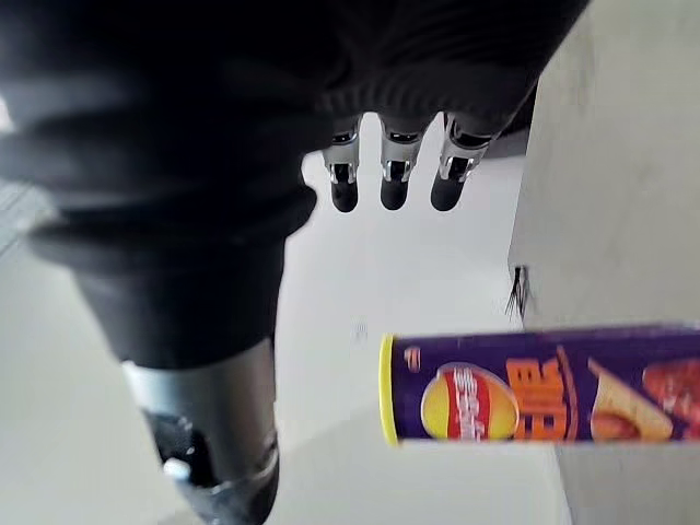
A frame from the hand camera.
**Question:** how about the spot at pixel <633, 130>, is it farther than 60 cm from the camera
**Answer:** no

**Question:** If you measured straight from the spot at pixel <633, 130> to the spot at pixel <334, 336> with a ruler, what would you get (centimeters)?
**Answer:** Straight line: 61.8 cm.

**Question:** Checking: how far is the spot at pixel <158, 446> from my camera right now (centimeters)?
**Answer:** It's roughly 7.6 cm from the lens.

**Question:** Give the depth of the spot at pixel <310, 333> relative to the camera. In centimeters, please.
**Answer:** I'd say 79.2 cm.

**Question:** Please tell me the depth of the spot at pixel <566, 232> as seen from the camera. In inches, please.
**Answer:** Its depth is about 19.4 in.

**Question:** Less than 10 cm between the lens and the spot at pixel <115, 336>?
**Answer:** yes

